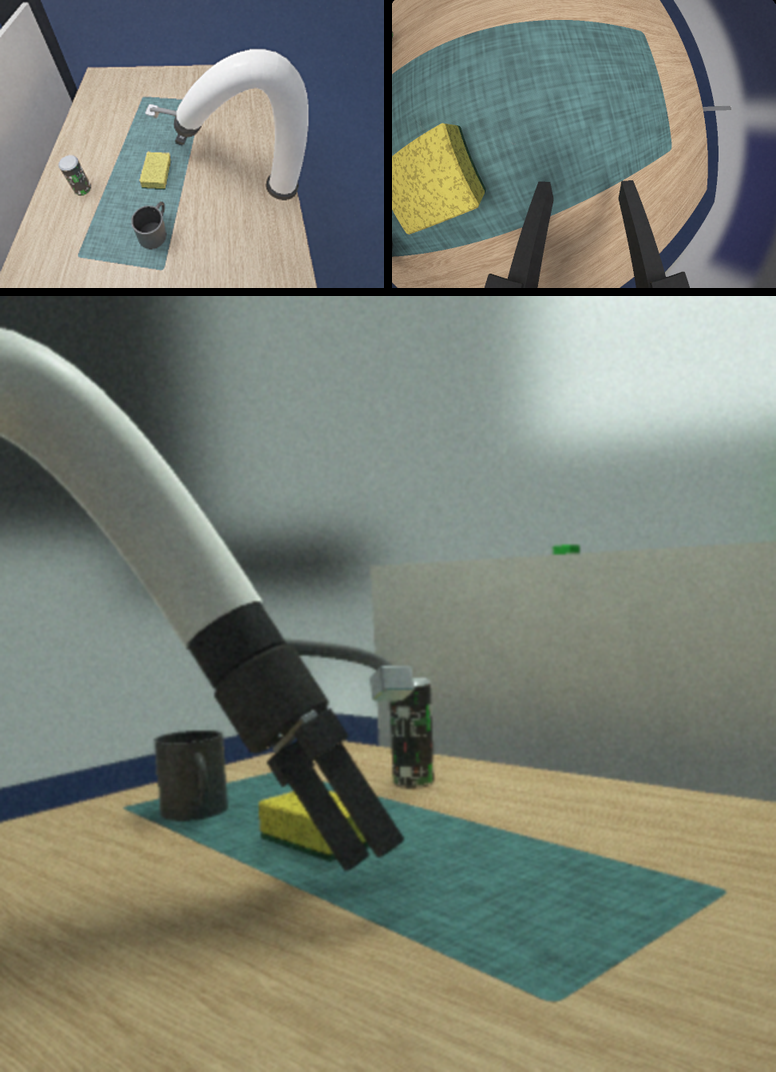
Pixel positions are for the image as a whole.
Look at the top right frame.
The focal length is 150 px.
### Relative to the camera, is the surface at (557,52) farther off than the sponge at (436,179)?
Options: Yes | No
Yes

### does the surface at (698,141) sit closer to the lens than the surface at (500,258) does
Options: Yes | No
No

### Tell me which of the surface at (634,81) and the surface at (529,40) is more distant from the lens.
Options: the surface at (634,81) | the surface at (529,40)
the surface at (634,81)

### What's the range from the camera to the surface at (579,166)?
Options: 17.0 cm | 10.7 cm | 6.7 cm
17.0 cm

### Let me know the depth of the surface at (608,221).
Options: 19.6 cm | 38.1 cm | 74.3 cm | 10.1 cm
19.6 cm

### If you measured straight from the sponge at (436,179) to the surface at (698,141) with a ruler, what would you get?
Options: 48.8 cm | 324.6 cm | 172.6 cm | 91.7 cm
48.8 cm

### Tell me how far it is between the surface at (557,52) and the surface at (608,221).
Options: 23.5 cm | 48.8 cm | 101.2 cm
23.5 cm

